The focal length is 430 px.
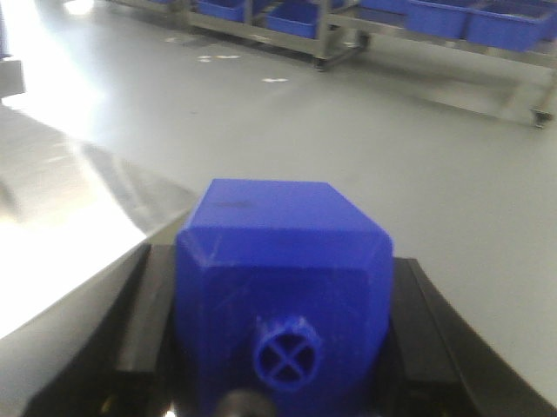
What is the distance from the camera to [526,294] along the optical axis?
4.559 feet

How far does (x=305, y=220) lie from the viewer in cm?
9.5

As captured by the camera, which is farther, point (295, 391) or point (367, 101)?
point (367, 101)

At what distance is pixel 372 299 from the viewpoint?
0.084 m

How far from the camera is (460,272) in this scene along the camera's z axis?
1.459 metres

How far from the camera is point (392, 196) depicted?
179.7 centimetres

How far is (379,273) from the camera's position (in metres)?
0.086

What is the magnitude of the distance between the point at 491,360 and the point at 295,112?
2.409 m

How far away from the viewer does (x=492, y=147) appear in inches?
84.52

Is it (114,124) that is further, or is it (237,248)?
(114,124)

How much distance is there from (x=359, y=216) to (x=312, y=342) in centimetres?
3.1

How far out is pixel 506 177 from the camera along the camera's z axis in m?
1.933

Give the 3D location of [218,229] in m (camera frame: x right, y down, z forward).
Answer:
(-0.010, 0.008, 0.088)

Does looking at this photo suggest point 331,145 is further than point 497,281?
Yes

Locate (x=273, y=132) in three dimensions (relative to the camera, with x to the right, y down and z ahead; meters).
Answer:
(0.029, -0.296, 2.237)

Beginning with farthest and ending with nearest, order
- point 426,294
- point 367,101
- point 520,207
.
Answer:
point 367,101
point 520,207
point 426,294

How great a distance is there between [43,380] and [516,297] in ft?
5.180

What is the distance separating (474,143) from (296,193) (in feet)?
7.606

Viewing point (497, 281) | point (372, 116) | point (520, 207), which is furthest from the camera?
point (372, 116)

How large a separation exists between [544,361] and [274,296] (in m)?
1.419

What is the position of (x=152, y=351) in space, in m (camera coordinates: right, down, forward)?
(-0.021, 0.030, 0.079)

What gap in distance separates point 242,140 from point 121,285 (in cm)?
208.6

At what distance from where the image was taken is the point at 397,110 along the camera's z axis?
2.472 meters
